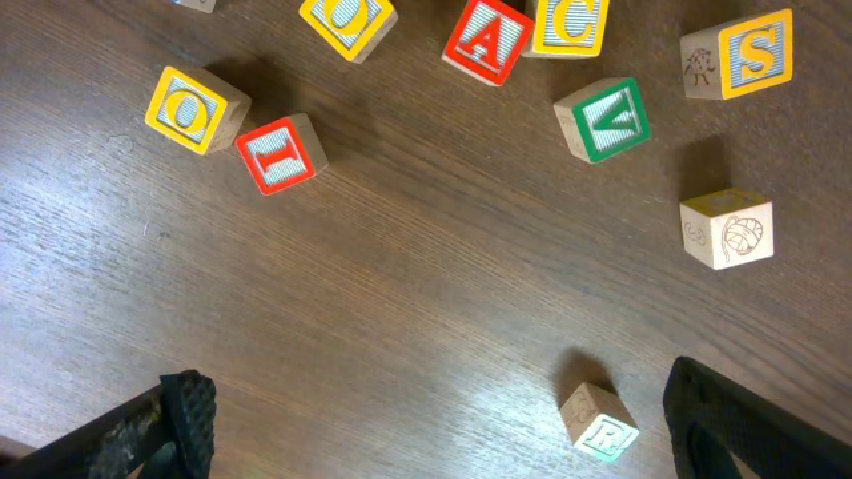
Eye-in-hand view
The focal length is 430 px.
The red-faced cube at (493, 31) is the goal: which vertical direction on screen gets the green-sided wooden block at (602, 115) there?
up
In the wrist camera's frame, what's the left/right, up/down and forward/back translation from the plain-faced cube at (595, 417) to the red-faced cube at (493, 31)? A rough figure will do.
72 millimetres to the left / 196 millimetres up / 71 millimetres back
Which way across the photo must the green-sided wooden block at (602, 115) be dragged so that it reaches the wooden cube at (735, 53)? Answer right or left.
right
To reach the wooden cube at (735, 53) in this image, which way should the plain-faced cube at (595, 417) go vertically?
up
